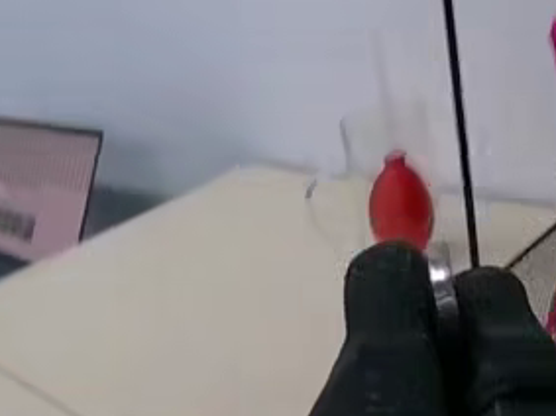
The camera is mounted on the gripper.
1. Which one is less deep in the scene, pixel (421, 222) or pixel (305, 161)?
Pixel (421, 222)
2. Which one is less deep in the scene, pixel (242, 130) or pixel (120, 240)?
Pixel (120, 240)
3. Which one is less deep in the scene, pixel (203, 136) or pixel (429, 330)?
Pixel (429, 330)
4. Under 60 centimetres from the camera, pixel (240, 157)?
No
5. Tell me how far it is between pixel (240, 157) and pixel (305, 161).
~11.2 centimetres
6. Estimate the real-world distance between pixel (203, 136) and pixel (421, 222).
~47.7 centimetres
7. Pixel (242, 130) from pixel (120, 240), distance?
~21.9 centimetres
